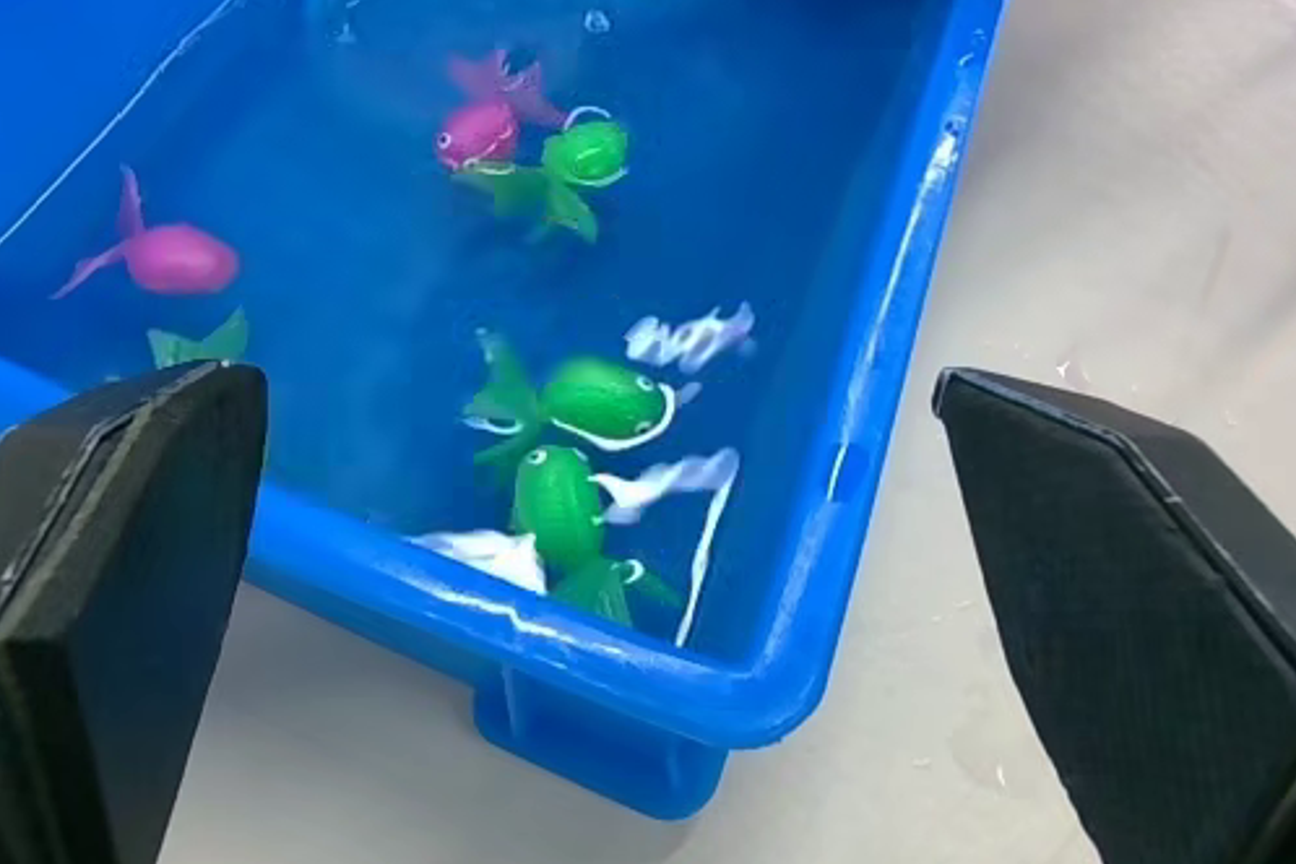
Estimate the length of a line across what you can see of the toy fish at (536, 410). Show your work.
Real size ≈ 3.7 cm
Edges: (474, 395), (653, 438)
Apparent size = sqrt((653 - 474)^2 + (438 - 395)^2) = 184 px
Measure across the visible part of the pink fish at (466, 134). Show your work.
Real size ≈ 1.9 cm
Edges: (436, 141), (515, 125)
Apparent size = sqrt((515 - 436)^2 + (141 - 125)^2) = 81 px
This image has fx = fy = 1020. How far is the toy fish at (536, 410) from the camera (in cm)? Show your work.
Depth = focal length * real size / apparent size = 1020 * 3.7 / 184 = 20.5 cm
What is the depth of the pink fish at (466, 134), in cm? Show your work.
Depth = focal length * real size / apparent size = 1020 * 1.9 / 81 = 23.9 cm
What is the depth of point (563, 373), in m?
0.204
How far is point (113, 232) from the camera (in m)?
0.219
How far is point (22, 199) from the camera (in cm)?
20.8
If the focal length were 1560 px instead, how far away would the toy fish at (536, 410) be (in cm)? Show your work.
Depth = focal length * real size / apparent size = 1560 * 3.7 / 184 = 31.4 cm
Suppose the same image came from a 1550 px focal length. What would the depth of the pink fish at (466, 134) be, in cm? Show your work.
Depth = focal length * real size / apparent size = 1550 * 1.9 / 81 = 36.4 cm
